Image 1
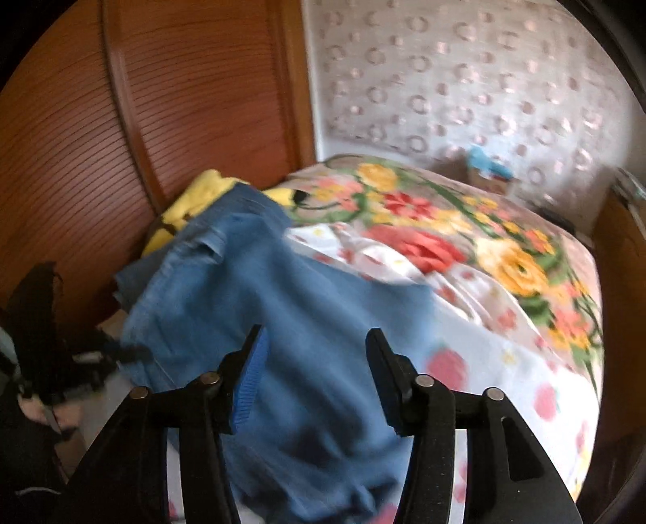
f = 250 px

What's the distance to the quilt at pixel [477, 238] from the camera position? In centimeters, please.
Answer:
About 76.0 cm.
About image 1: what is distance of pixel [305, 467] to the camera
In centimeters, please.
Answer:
About 14.4 cm.
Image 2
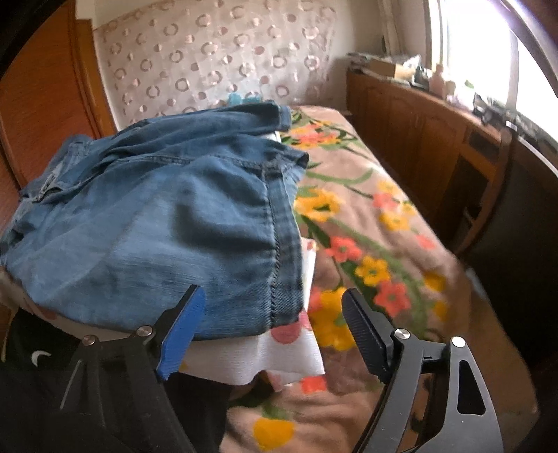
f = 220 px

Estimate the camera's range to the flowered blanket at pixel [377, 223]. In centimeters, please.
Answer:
About 49.3 cm.
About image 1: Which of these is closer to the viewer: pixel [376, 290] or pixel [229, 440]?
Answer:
Pixel [229, 440].
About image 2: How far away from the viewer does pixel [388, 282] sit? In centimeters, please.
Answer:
About 37.9 cm.
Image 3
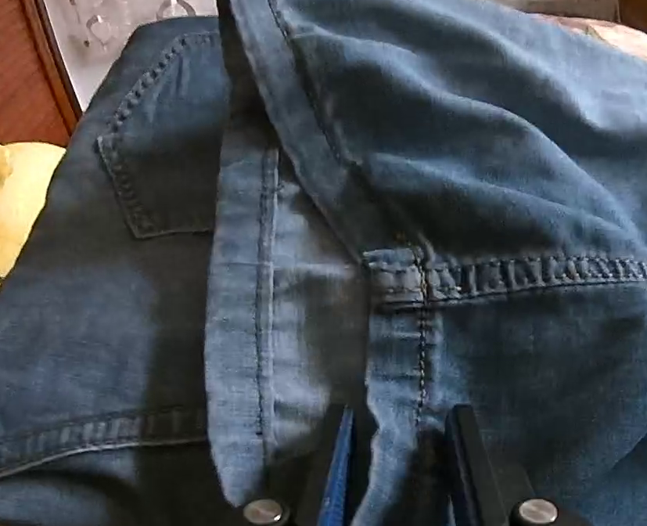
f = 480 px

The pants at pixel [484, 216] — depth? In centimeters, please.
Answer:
About 13.3 cm.
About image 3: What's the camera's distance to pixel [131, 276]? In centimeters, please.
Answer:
About 15.6 cm.
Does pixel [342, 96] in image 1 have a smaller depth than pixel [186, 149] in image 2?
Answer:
No.
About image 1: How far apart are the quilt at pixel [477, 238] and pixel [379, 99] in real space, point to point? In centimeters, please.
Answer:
About 136.1 cm.
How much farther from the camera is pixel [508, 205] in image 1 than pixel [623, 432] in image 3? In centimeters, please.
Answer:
77.5 cm.
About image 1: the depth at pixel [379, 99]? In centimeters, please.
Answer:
About 149.4 cm.
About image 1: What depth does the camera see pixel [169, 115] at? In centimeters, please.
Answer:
About 57.3 cm.
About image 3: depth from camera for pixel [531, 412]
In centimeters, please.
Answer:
About 11.2 cm.
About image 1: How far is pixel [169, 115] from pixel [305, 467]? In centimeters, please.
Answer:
About 89.1 cm.
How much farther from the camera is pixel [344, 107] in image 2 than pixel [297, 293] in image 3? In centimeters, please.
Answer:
172.9 cm.
